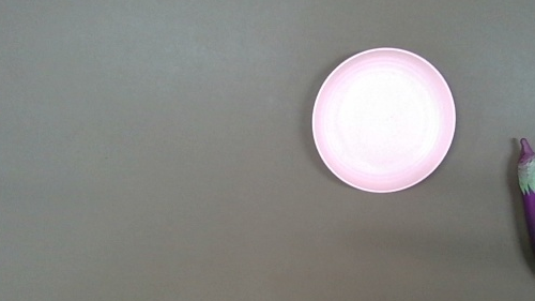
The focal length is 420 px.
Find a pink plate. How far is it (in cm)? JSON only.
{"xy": [385, 108], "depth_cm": 59.2}
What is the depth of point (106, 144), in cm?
62.5
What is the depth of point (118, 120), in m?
0.616
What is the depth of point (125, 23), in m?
0.584
